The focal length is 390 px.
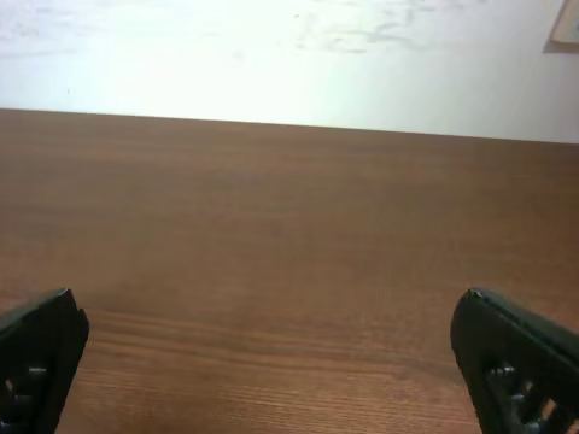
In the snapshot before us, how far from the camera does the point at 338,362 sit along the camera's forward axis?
0.920 feet

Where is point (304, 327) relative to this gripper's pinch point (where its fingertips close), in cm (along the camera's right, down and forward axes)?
(1.7, 5.1, 20.9)

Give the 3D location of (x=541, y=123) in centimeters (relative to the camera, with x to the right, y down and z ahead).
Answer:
(37.5, -14.0, 60.2)

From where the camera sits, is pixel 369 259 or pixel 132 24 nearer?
pixel 369 259

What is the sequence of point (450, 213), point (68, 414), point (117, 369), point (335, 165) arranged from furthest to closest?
point (335, 165)
point (450, 213)
point (117, 369)
point (68, 414)

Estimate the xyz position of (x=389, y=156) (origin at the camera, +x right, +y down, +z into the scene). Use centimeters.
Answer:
(13.6, -8.4, 54.5)

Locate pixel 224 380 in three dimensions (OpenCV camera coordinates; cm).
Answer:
(-4.4, 11.0, 26.2)

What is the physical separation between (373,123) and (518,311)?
1.820 feet

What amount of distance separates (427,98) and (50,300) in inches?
23.32

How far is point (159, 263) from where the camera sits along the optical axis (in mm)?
347

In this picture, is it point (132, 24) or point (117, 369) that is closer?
point (117, 369)

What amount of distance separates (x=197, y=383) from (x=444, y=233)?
28.6cm

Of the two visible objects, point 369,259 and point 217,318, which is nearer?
point 217,318

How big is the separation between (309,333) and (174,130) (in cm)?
39.4

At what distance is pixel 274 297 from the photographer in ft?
1.07

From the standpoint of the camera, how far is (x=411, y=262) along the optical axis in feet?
1.22

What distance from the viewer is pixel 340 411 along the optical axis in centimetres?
25.2

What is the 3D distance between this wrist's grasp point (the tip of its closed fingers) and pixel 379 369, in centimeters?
20.9

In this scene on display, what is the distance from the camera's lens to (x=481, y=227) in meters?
0.43

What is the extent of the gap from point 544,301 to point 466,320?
1.015 ft

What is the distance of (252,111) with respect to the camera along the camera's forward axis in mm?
598

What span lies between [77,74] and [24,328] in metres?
0.61

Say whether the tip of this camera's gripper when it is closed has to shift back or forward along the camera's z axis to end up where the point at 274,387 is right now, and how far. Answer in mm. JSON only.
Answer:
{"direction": "forward", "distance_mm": 166}

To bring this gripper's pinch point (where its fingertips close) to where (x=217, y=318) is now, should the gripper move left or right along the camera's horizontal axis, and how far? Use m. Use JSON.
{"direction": "left", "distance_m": 0.050}

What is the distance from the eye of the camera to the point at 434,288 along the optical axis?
0.35m

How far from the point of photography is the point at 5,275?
0.32 meters

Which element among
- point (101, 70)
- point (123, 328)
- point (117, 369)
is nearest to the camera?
point (117, 369)
